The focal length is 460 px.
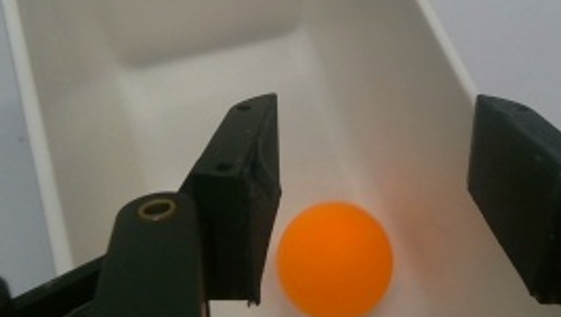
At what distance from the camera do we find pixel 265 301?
18.6cm

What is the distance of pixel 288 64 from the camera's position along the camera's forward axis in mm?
213

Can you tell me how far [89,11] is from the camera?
0.561 feet

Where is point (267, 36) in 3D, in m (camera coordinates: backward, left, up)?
(-0.214, 0.006, 0.058)

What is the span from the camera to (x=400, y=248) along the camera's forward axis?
185 millimetres

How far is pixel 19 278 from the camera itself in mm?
193

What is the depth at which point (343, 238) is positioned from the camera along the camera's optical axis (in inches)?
6.89

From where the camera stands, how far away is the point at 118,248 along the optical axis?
0.221 feet

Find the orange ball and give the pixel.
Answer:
(335, 261)

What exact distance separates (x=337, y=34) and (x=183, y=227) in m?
0.128

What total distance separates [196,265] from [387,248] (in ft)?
0.408

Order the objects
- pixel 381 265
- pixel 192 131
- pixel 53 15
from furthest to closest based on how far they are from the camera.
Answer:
pixel 192 131 > pixel 381 265 > pixel 53 15

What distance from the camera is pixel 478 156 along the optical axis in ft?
0.299

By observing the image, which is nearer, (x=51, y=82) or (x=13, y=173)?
(x=51, y=82)

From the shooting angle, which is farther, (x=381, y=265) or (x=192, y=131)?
(x=192, y=131)

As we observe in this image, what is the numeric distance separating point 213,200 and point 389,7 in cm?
8.2

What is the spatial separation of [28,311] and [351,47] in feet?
0.436

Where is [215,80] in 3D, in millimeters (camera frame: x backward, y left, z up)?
(-210, 29, 36)
